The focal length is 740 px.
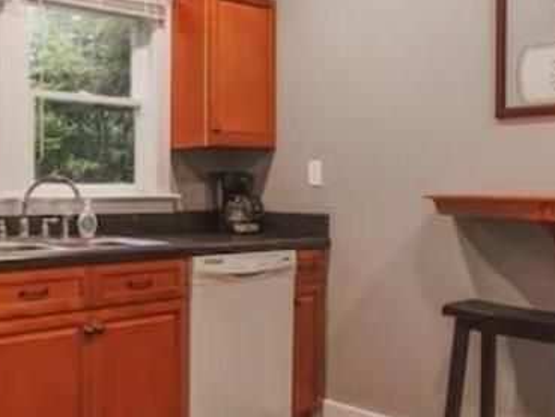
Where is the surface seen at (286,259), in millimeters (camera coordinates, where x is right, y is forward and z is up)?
(18, 3325, -224)

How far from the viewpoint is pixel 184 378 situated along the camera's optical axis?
2.96 metres

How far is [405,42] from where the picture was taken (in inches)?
129

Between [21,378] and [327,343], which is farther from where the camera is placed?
[327,343]

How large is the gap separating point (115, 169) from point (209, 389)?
1.18 metres

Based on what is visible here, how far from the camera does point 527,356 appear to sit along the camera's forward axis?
9.79ft

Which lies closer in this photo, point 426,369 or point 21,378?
point 21,378

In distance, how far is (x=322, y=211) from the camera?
3.59 metres

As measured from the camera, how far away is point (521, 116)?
295cm

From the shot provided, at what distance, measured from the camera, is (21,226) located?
305 cm

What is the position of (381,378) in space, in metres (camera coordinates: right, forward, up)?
(0.42, 3.39, -0.74)

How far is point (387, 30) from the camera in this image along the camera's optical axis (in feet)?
10.9

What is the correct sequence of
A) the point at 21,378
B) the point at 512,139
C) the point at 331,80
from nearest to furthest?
the point at 21,378
the point at 512,139
the point at 331,80

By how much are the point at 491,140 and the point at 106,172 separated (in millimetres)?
1684

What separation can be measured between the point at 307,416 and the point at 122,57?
6.32 feet

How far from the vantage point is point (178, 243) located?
3.09m

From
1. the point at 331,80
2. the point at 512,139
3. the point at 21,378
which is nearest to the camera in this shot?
the point at 21,378

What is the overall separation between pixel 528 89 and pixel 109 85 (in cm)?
180

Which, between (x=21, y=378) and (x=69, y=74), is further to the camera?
(x=69, y=74)

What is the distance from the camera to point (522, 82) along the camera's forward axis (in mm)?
2938

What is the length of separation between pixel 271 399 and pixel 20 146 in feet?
5.09

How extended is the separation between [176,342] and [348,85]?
1408 millimetres

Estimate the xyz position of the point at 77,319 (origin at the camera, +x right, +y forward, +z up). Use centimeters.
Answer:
(-73, 259, -40)
